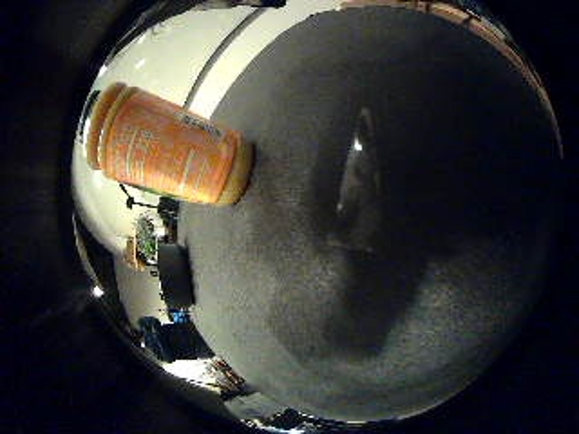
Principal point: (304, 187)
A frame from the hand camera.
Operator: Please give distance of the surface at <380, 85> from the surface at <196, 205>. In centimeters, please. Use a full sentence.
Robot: The distance from the surface at <380, 85> to the surface at <196, 205> is 35.3 cm.
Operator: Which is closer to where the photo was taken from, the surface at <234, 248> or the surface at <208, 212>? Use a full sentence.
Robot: Of the surface at <208, 212> and the surface at <234, 248>, the one nearer the lens is the surface at <234, 248>.
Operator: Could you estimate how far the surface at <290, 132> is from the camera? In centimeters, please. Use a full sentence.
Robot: Measured from the camera, the surface at <290, 132> is 9.2 cm away.
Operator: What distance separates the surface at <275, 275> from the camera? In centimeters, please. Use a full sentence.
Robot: Measured from the camera, the surface at <275, 275> is 6.8 cm away.
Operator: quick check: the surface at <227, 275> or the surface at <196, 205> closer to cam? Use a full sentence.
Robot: The nearer to the camera, of the surface at <227, 275> and the surface at <196, 205>, is the surface at <227, 275>.
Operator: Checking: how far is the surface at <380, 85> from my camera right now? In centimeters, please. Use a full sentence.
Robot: The photo places the surface at <380, 85> at a depth of 6.1 cm.
